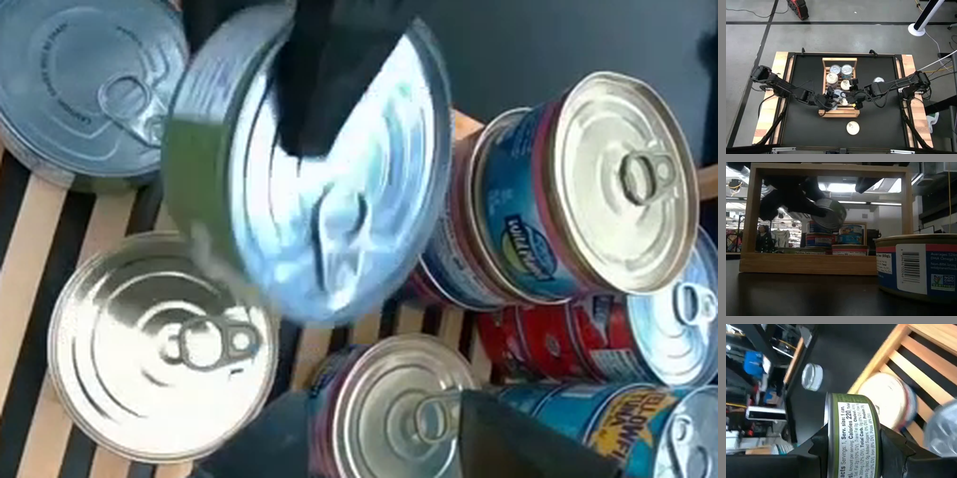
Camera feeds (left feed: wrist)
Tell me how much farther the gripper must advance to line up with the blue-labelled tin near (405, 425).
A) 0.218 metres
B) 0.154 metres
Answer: B)
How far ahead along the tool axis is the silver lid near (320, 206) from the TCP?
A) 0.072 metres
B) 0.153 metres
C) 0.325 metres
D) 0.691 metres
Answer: A)
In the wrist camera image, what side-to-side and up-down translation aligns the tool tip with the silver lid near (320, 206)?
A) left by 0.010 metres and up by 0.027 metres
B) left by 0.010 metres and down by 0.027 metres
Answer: A)
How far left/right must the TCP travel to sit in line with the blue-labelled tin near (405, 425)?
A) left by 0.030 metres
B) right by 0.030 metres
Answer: B)
